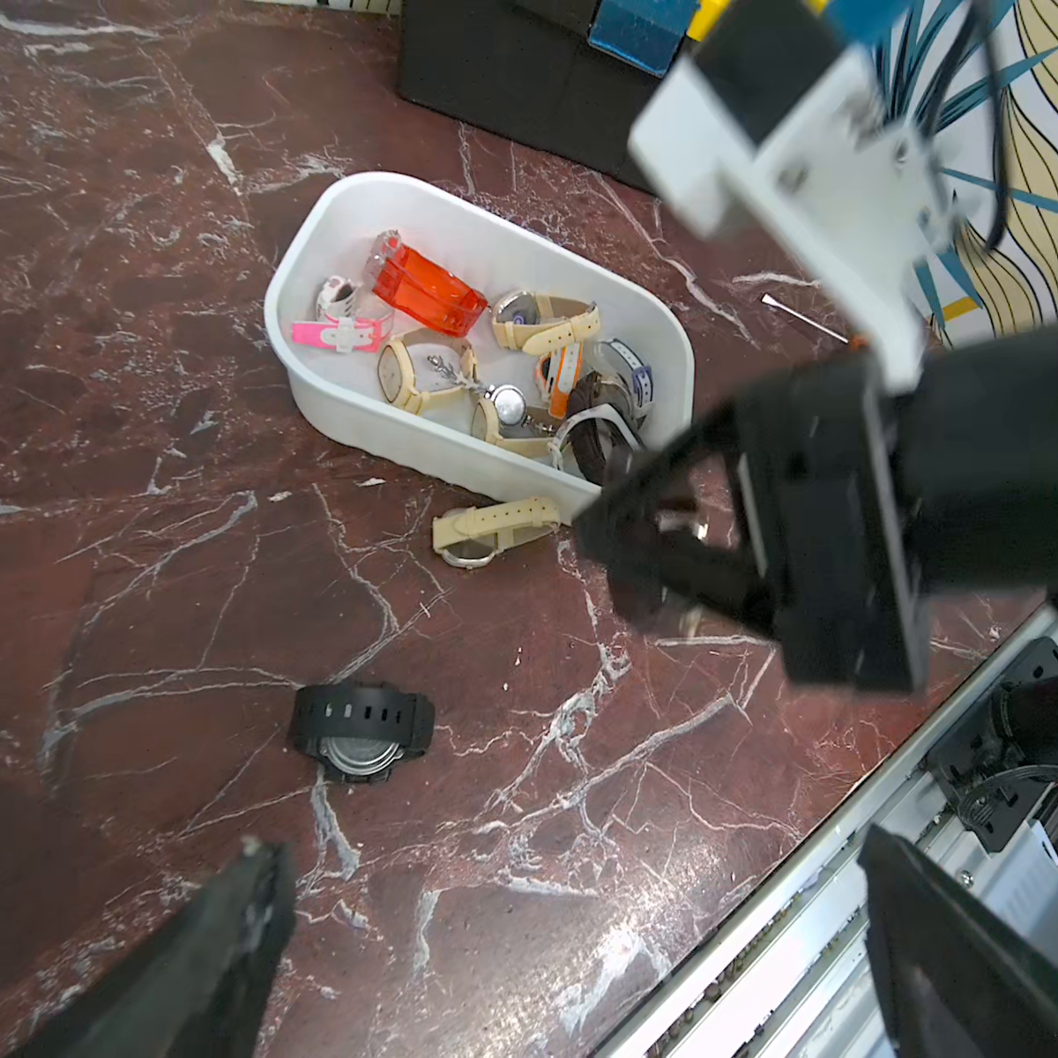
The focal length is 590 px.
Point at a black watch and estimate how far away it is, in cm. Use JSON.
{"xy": [361, 733], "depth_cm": 24.0}
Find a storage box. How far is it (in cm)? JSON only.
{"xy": [373, 427], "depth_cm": 31.8}
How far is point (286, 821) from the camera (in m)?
0.273
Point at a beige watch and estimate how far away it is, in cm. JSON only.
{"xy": [495, 532], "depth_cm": 36.1}
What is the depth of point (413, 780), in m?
0.298
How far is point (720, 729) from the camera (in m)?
0.372
